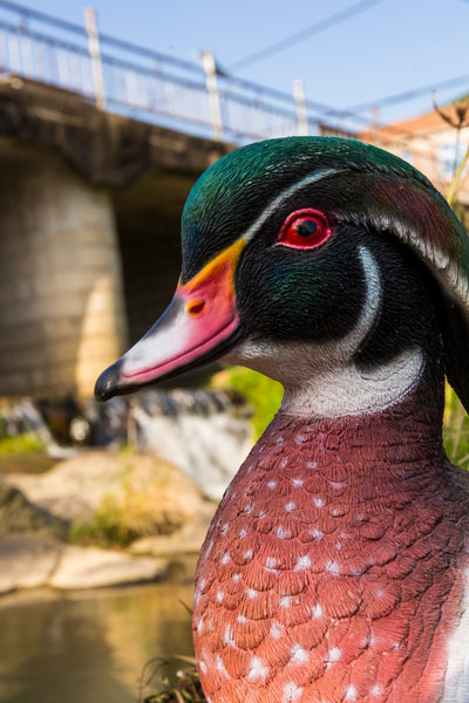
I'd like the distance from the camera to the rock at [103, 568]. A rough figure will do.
approx. 4.75 m

